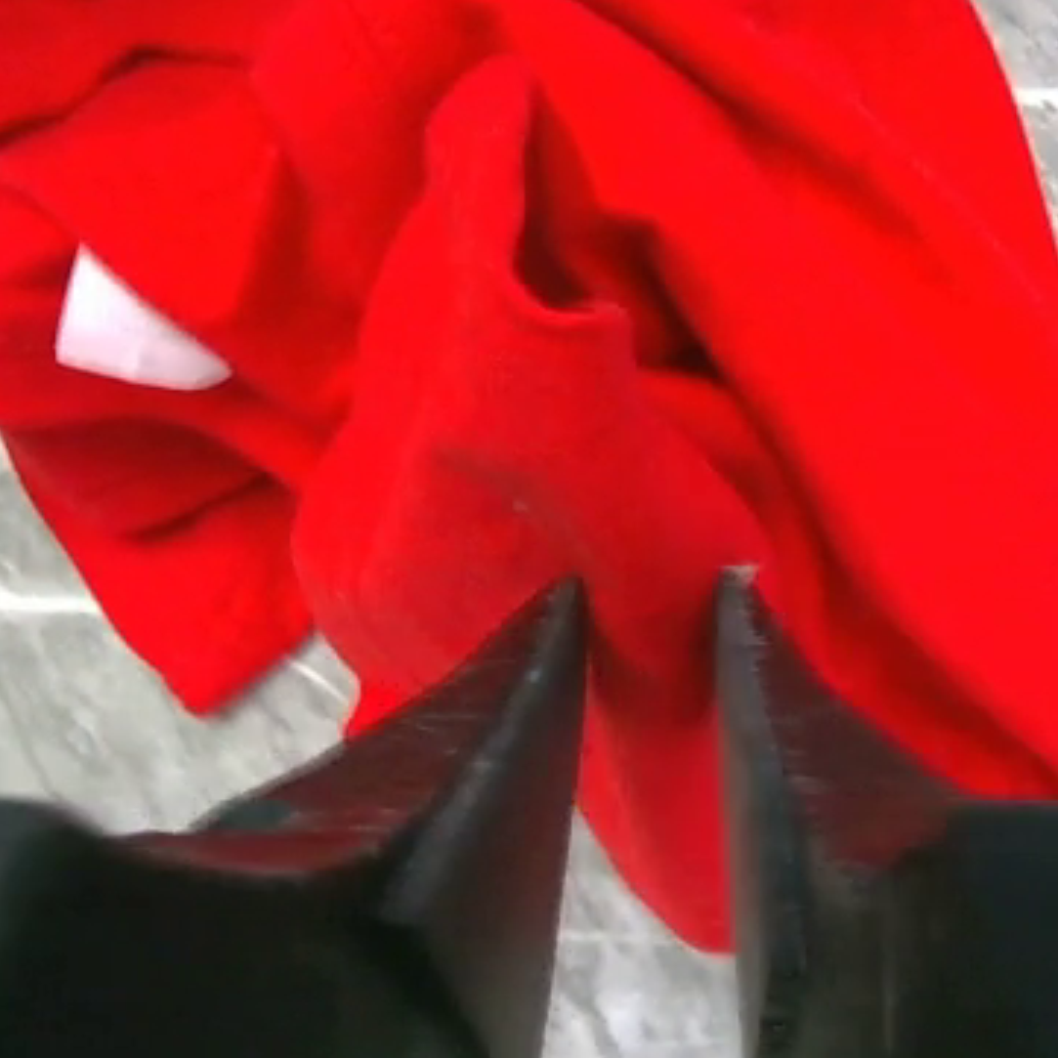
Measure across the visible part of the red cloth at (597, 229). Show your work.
Real size: about 20.0 cm
Opposite edges: (3, 431), (1005, 91)
Size in the image = sqrt((1005 - 3)^2 + (431 - 91)^2) = 1058 px
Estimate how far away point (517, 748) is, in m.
0.10
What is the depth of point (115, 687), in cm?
24.5
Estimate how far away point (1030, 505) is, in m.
0.18
